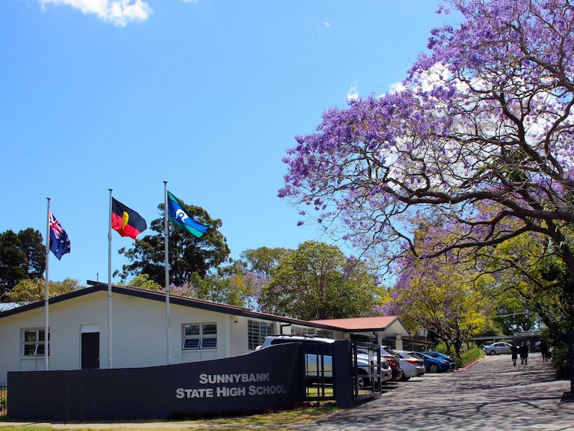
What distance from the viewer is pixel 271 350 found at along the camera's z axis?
1846cm

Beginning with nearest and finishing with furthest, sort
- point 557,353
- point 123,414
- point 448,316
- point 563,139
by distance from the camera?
point 123,414
point 563,139
point 557,353
point 448,316

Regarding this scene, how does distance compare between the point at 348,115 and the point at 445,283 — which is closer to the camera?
the point at 348,115

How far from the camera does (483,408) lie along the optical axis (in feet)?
56.2

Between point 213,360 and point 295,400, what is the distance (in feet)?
9.52

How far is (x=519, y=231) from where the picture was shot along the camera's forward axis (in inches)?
860

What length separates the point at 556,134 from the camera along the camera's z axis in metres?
21.2

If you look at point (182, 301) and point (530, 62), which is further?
point (182, 301)

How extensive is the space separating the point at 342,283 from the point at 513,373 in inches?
873

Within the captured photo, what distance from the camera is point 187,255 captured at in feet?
219

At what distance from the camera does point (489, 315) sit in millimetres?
57621

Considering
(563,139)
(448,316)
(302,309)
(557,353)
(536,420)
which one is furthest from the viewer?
(302,309)

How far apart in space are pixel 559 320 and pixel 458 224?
60.3ft

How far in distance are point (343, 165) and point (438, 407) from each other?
7454 millimetres

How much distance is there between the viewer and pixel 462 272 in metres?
28.9

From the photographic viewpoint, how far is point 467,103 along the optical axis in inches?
753

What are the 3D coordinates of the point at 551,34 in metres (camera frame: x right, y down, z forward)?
(7.12, -4.88, 17.78)

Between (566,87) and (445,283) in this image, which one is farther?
(445,283)

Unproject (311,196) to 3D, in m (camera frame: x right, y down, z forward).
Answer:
(0.77, -0.58, 20.60)

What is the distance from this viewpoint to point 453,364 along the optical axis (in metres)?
41.4

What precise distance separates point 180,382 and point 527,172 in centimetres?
1344

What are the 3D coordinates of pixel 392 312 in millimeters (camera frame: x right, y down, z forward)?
(7689, 7088, 48163)

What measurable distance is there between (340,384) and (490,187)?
8534mm
